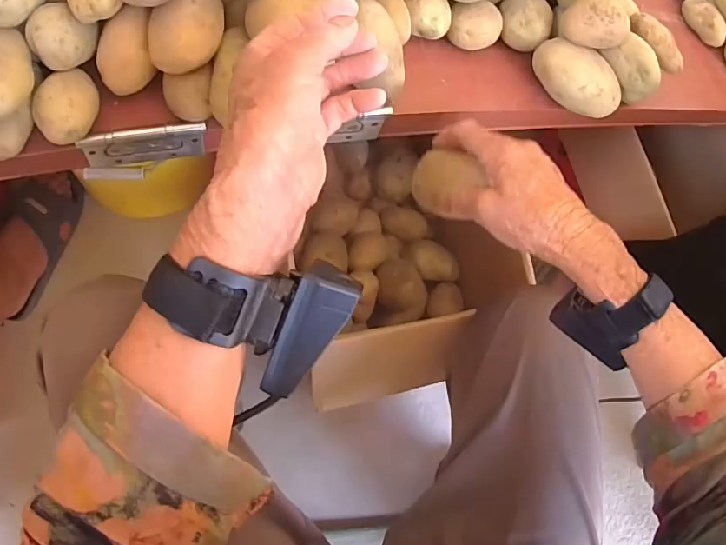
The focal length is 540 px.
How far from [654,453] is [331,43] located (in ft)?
1.09

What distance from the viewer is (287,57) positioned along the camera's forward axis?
236 millimetres

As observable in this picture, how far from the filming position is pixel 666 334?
0.30 meters

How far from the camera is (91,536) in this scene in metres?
0.21

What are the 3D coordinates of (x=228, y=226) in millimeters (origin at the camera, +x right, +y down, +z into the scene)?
(-59, -19, 230)

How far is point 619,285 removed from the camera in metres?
0.31

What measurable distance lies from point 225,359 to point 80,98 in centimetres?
22.6

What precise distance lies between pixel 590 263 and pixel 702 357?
9.9 centimetres

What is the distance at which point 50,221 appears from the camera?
0.70 metres

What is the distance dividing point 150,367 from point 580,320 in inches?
11.16

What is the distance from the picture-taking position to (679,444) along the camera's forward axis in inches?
11.44

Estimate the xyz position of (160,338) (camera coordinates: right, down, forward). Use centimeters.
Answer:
(-9.2, 3.1, 23.0)

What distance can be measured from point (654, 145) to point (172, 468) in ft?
3.09

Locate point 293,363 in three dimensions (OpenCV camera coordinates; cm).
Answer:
(-3.5, 4.6, 26.5)

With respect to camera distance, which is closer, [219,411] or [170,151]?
[219,411]

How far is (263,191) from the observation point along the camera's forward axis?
23.6cm

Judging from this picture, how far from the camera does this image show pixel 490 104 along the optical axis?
1.497 feet

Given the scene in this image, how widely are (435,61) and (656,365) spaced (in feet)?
1.06

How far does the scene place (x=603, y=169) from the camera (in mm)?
767
